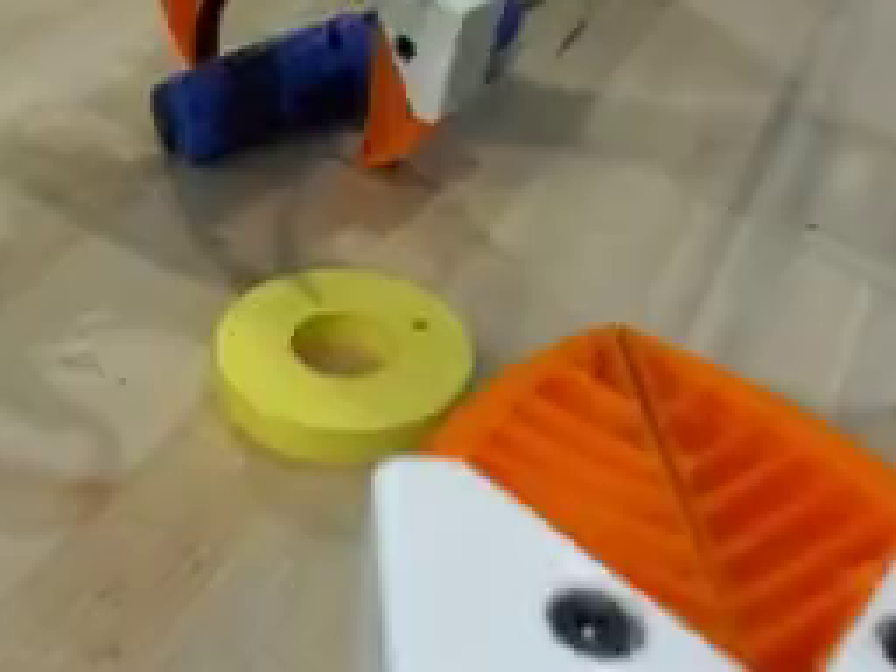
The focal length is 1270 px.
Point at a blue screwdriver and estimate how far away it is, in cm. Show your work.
Location: (271, 85)
Endpoints: (255, 46), (285, 136)
Size in the image = sqrt((285 - 255)^2 + (136 - 46)^2) = 95 px
Physical size: about 4.2 cm
Distance from the camera = focal length * physical size / size in the image = 1270 * 4.2 / 95 = 56.1 cm
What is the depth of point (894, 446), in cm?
42.7
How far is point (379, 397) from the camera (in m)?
0.41
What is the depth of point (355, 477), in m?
0.41
